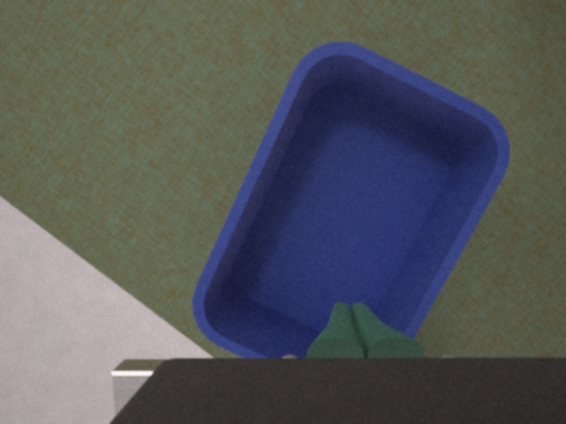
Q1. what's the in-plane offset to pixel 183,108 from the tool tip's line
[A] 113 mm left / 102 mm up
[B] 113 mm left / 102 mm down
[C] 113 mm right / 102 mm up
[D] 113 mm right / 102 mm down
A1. [A]

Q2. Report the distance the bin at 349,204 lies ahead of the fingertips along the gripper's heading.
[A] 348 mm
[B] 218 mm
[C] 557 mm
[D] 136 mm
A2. [D]

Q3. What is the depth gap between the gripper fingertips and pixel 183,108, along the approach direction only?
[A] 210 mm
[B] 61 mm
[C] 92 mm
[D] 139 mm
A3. [D]

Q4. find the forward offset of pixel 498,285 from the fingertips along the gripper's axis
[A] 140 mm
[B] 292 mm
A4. [A]

